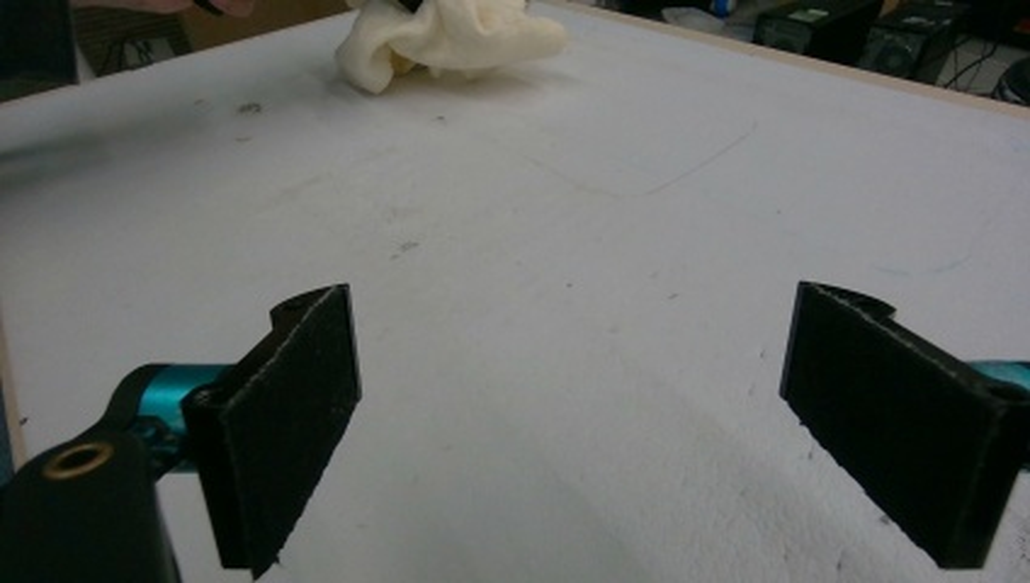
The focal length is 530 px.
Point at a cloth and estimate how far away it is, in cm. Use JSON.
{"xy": [450, 37], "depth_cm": 37.8}
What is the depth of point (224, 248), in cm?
26.7
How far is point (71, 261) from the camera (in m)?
0.269
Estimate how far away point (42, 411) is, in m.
0.198
